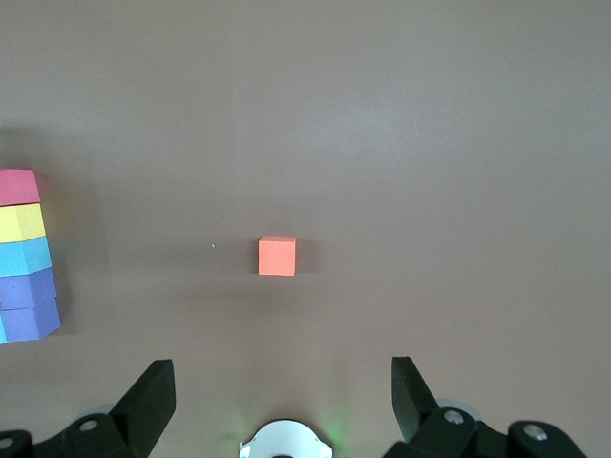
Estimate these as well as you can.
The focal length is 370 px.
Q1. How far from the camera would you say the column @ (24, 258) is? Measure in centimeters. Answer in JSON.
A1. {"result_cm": 63.9}

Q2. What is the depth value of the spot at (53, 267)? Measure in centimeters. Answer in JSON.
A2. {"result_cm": 70.4}

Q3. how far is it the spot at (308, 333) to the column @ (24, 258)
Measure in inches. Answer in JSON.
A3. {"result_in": 20.7}

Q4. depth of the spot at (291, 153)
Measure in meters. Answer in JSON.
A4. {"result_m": 0.670}

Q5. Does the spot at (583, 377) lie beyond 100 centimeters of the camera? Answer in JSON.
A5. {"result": false}

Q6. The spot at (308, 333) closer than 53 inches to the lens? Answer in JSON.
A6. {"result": true}

